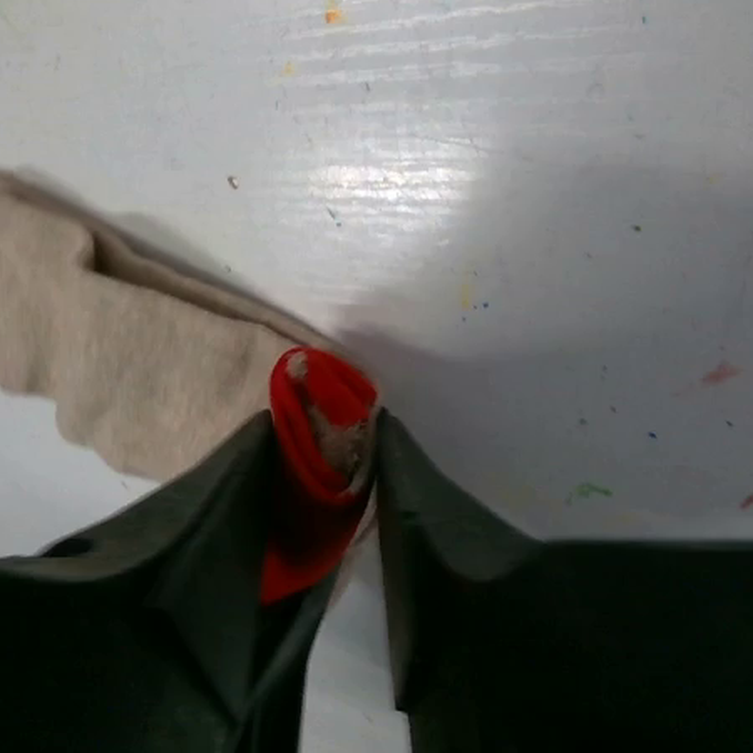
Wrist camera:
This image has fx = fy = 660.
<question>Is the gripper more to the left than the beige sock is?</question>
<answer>Nope</answer>
